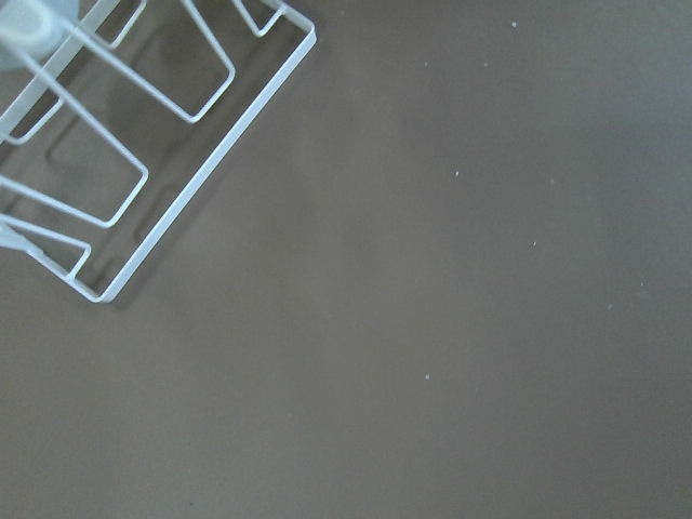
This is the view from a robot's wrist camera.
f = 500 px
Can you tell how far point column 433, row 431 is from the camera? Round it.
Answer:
From the lens, point column 433, row 431 is about 0.30 m away.
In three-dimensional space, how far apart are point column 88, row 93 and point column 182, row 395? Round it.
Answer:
Point column 88, row 93 and point column 182, row 395 sit about 0.21 m from each other.
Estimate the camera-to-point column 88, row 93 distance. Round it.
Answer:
The estimated depth of point column 88, row 93 from the camera is 0.34 m.
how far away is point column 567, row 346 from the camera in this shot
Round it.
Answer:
From the lens, point column 567, row 346 is about 0.30 m away.
